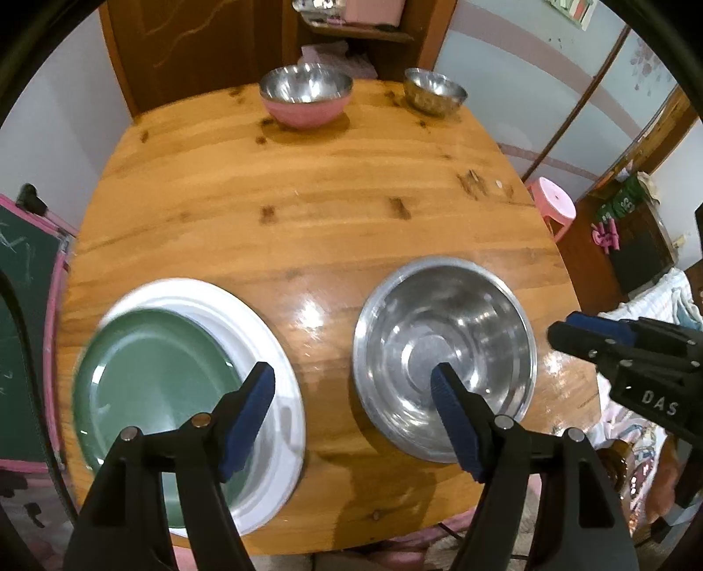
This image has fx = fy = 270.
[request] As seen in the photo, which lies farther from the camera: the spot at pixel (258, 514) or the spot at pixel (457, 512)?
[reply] The spot at pixel (457, 512).
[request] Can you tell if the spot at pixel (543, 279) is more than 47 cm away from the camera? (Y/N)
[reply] N.
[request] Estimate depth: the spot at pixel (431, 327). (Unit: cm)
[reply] 22.9 cm.
